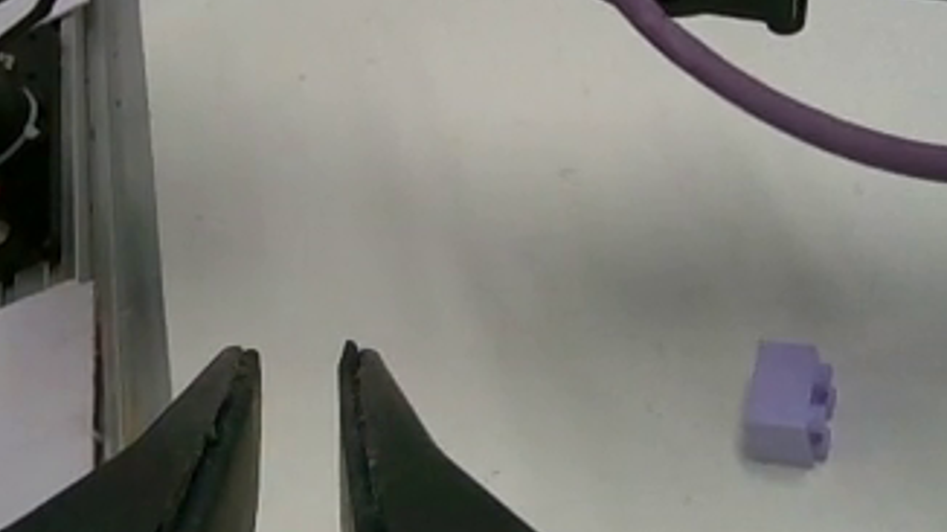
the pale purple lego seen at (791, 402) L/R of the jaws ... right
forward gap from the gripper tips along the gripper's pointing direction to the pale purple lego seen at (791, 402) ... 0.12 m
